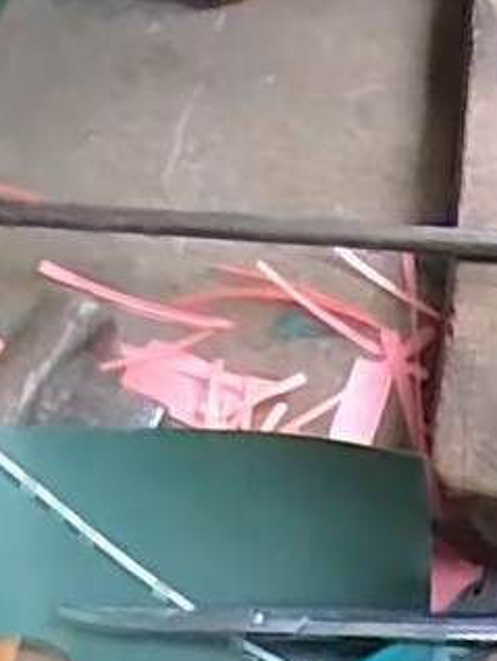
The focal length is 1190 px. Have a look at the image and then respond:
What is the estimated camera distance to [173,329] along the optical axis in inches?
23.84

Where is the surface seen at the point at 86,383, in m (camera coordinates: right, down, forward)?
(-0.073, 0.023, 0.553)

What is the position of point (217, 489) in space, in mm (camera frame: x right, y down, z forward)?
(-12, 65, 513)

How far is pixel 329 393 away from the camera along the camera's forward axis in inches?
22.61

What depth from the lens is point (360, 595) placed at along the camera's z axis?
0.504 metres

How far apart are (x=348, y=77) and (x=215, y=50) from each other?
84mm

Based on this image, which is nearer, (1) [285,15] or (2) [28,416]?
(2) [28,416]

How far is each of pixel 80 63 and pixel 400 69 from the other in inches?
7.64

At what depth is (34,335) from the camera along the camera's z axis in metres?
0.554

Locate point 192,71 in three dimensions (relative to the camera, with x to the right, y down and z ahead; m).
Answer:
(-0.034, -0.155, 0.705)

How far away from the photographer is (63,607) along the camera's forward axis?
19.88 inches

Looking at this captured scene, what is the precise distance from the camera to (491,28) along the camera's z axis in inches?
24.92

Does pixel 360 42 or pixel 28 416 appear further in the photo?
pixel 360 42

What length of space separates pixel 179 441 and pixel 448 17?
1.134ft

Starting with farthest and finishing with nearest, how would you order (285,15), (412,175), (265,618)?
(285,15), (412,175), (265,618)

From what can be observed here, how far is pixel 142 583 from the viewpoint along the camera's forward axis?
0.512m

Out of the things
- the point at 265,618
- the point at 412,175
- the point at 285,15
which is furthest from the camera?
the point at 285,15

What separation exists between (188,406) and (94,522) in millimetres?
78

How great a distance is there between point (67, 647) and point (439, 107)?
1.173 ft

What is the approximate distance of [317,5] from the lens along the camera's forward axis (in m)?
0.724

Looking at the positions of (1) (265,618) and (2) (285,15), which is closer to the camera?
(1) (265,618)

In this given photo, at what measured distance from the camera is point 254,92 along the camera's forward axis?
693 millimetres

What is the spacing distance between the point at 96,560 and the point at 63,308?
0.118 m
